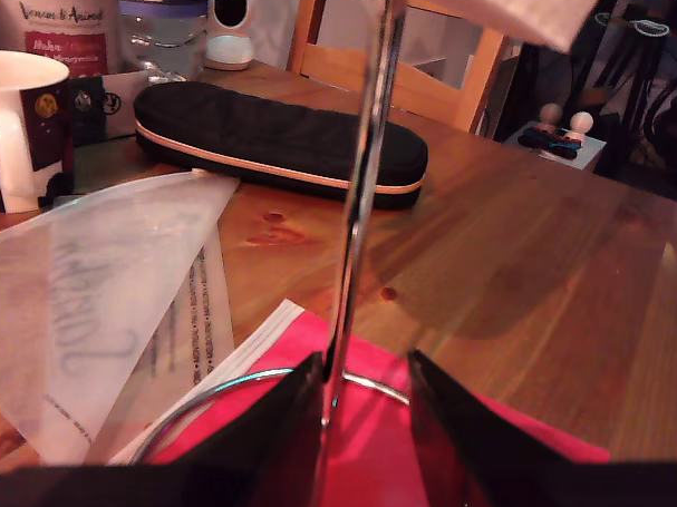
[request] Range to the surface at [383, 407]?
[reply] 22.8 centimeters
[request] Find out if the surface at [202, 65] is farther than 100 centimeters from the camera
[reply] nope
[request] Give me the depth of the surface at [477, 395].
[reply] 24.5 centimeters
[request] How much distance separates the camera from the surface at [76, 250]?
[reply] 29.6 centimeters
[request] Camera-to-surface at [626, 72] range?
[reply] 235.3 centimeters
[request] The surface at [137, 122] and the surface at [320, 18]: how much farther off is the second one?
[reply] 39.8 centimeters
